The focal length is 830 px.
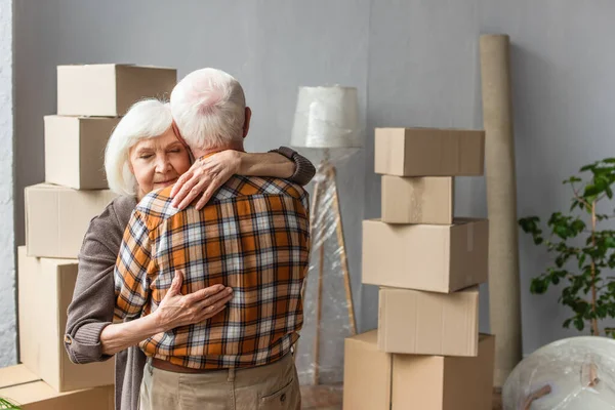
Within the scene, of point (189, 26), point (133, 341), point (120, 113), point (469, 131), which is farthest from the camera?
point (189, 26)

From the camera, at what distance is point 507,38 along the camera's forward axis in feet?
13.4

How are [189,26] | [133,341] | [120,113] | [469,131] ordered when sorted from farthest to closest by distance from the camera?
[189,26], [469,131], [120,113], [133,341]

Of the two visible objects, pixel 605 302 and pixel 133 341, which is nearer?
pixel 133 341

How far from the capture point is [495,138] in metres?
4.00

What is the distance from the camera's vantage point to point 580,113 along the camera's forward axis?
417 cm

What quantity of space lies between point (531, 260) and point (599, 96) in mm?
885

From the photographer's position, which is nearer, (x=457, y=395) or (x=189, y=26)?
(x=457, y=395)

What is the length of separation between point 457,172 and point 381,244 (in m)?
0.39

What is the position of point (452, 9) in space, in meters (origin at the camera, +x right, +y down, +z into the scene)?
(0.71, -0.96, 4.11)

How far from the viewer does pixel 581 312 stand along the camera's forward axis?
3.76 meters

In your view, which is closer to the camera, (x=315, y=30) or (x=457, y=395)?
(x=457, y=395)

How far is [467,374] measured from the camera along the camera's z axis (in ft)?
10.7

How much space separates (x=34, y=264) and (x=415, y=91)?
210 cm

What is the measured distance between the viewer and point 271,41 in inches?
156

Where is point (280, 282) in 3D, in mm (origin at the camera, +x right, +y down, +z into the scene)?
(-53, 151, 1626)

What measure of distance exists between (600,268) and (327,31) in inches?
69.9

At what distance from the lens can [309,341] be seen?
4117 mm

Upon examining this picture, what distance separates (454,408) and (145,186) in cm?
184

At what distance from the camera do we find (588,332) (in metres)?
4.13

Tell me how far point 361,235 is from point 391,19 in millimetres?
1067

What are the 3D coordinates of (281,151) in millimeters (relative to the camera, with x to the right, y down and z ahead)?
(-58, -119, 1850)

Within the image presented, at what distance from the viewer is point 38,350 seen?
109 inches
